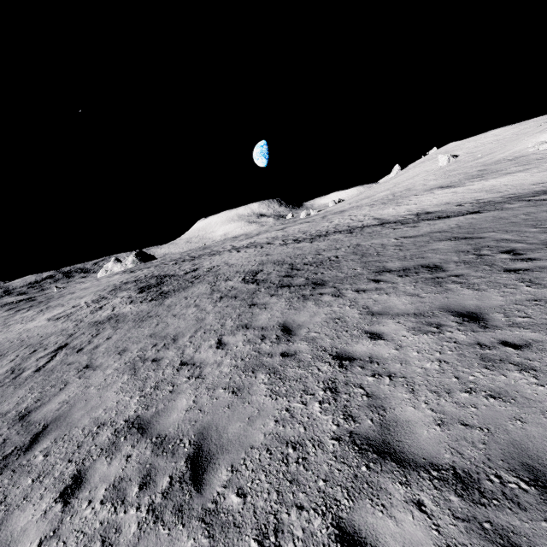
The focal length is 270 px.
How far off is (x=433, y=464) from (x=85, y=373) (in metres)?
9.17

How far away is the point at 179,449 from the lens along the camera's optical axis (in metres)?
4.21

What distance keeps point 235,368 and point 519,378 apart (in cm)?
496

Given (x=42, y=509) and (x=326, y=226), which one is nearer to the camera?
(x=42, y=509)

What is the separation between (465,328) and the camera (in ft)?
17.6

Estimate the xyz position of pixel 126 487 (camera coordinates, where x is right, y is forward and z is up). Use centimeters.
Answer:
(-201, 376, -294)

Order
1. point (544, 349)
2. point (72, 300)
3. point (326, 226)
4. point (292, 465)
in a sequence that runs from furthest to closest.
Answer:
1. point (326, 226)
2. point (72, 300)
3. point (544, 349)
4. point (292, 465)

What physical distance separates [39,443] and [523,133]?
69.8 meters

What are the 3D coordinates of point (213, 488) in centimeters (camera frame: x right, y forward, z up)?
(-75, 340, -267)

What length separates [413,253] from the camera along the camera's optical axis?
12141mm

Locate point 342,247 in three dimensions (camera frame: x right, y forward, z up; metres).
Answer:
(4.71, 18.72, 1.78)

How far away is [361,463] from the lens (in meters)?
3.21

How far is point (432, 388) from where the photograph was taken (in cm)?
407

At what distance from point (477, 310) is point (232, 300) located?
29.6 ft

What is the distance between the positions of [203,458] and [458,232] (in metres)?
15.0

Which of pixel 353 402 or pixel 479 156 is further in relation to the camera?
pixel 479 156

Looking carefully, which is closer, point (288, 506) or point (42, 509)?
point (288, 506)

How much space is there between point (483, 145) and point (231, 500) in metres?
72.2

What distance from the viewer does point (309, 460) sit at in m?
3.43

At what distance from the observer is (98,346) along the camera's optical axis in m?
10.8

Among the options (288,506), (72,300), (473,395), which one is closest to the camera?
(288,506)

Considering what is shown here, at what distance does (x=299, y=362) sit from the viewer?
18.8 ft

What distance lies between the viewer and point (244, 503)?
311 centimetres
